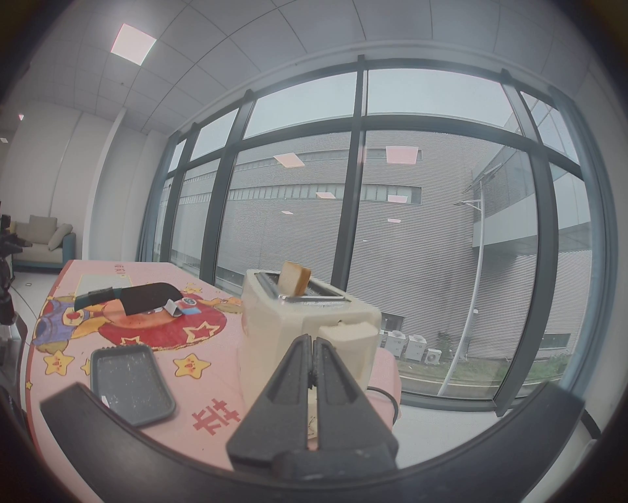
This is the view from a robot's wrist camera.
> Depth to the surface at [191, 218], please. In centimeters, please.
Its depth is about 203.0cm.
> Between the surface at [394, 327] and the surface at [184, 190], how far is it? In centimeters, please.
Approximately 322.2cm.
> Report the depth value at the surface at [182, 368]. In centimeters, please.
Close to 19.3cm.
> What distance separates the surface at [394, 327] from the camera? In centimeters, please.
About 95.7cm.
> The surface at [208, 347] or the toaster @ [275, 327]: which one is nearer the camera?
The toaster @ [275, 327] is closest.
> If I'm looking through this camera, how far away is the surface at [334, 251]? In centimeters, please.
That's 115.4cm.
